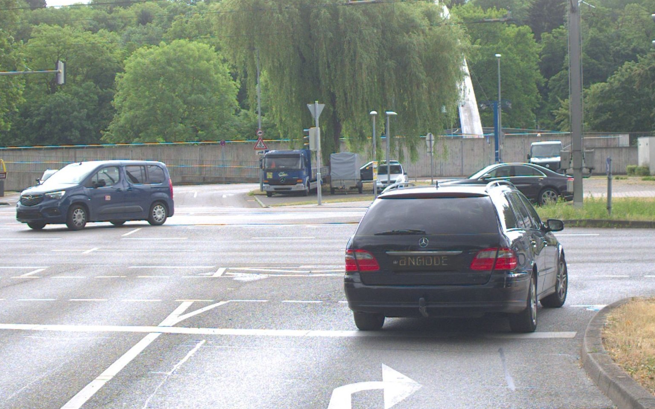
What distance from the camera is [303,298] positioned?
61.3 ft

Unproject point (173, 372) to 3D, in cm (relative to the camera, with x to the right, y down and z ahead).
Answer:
(-125, 135, 1185)

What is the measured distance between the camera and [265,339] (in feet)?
47.6

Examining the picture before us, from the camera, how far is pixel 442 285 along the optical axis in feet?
44.1

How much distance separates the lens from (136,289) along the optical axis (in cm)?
2030

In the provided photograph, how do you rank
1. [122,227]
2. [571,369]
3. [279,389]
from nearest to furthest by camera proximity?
1. [279,389]
2. [571,369]
3. [122,227]

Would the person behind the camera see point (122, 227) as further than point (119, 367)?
Yes

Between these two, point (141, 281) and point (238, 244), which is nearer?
point (141, 281)

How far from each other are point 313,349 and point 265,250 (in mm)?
15221

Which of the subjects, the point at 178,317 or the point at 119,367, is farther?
the point at 178,317

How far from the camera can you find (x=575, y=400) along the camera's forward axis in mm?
10471

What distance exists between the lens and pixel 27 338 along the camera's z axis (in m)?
14.5

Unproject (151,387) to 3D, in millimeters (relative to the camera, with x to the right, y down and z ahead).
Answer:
(-1323, 1364, 10970)

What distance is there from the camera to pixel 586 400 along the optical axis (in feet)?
34.2

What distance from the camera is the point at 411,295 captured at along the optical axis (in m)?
13.5

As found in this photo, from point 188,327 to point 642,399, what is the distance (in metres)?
6.82

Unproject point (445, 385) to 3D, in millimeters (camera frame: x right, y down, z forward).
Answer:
(902, 1373, 11164)

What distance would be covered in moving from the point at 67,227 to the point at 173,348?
82.6 ft

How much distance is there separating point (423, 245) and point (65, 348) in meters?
3.50

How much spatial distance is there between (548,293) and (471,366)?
2.65 metres

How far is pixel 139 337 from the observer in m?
14.4

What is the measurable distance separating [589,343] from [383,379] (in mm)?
3038

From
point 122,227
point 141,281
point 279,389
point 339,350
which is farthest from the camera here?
point 122,227
